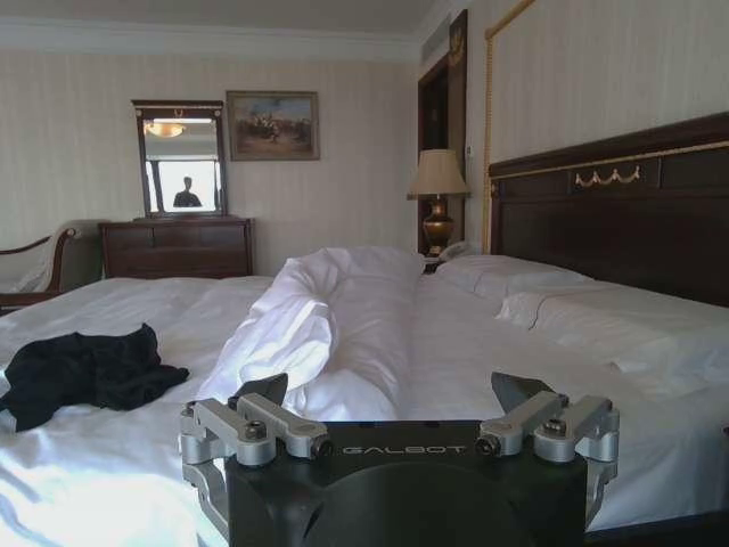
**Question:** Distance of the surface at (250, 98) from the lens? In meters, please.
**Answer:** 3.94

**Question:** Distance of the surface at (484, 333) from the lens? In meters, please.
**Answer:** 1.36

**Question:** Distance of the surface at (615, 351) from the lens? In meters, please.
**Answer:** 1.04

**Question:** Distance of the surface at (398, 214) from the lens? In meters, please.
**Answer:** 4.34

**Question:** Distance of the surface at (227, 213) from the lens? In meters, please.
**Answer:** 4.06

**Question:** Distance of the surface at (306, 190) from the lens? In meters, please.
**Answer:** 4.16

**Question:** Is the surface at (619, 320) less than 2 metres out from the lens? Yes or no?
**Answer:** Yes

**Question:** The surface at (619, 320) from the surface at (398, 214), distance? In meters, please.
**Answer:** 3.34

